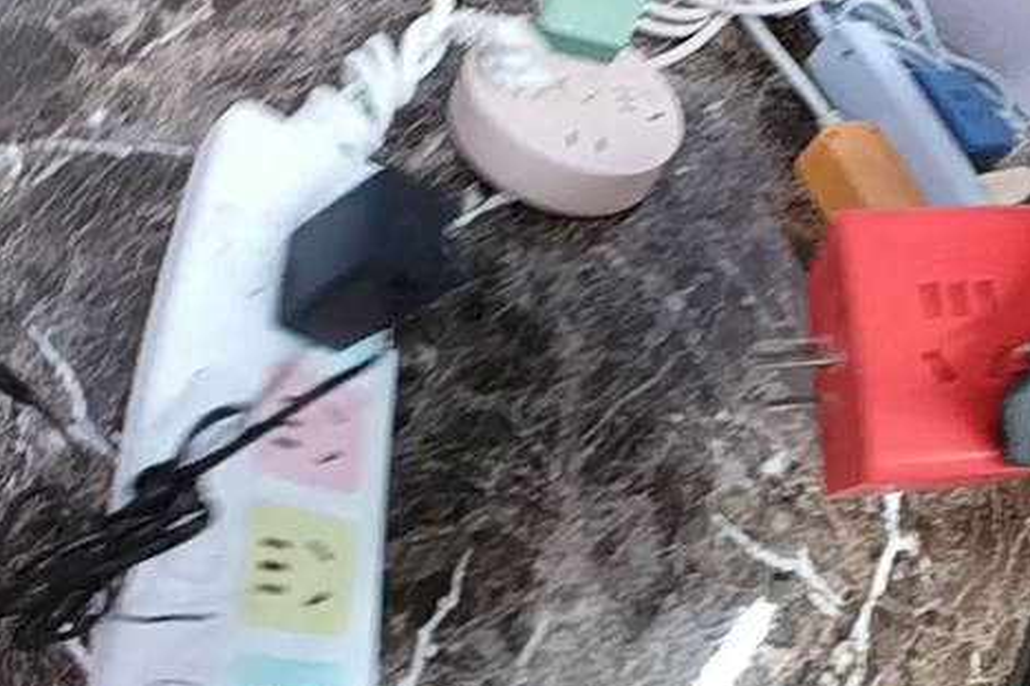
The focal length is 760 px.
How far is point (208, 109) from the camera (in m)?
0.285
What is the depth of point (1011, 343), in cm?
13.8
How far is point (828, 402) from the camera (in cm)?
16.4
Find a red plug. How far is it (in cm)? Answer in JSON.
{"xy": [929, 298], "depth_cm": 14.5}
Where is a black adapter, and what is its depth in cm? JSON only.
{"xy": [367, 261], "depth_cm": 19.1}
